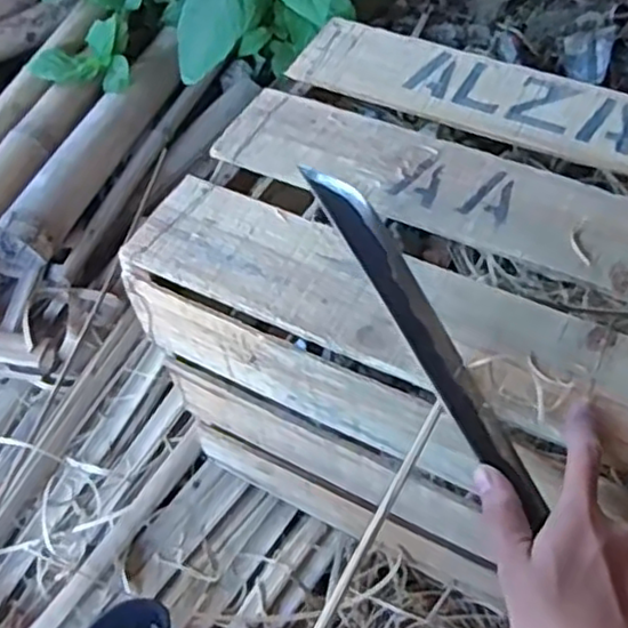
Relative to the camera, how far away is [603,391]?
0.47 m

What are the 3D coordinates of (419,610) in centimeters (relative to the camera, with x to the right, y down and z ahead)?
(10.2, 28.4, 73.9)

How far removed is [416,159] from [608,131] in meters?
0.16

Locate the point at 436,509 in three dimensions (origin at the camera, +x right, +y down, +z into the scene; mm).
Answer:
(99, 157, 615)

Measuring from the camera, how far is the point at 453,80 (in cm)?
65.6

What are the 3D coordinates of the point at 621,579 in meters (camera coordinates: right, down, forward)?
(0.160, 0.137, 0.396)

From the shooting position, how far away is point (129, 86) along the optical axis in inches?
42.26

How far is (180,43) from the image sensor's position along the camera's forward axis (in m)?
1.05

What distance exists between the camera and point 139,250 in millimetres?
576

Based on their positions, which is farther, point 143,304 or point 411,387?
point 143,304

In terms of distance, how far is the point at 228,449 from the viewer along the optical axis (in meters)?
0.79

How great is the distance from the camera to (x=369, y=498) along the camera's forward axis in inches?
25.36

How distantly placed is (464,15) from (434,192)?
893 mm

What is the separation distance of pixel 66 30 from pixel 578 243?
916mm

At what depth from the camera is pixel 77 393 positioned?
0.90 m

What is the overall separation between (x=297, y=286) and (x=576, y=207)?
218 mm

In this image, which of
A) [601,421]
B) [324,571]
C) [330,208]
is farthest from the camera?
[324,571]

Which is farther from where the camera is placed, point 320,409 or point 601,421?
point 320,409

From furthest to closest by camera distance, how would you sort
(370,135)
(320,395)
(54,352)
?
1. (54,352)
2. (370,135)
3. (320,395)

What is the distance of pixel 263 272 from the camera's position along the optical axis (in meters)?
0.55

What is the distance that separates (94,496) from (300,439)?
0.31 meters

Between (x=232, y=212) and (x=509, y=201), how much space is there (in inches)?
8.48

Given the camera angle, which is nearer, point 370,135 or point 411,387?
point 411,387
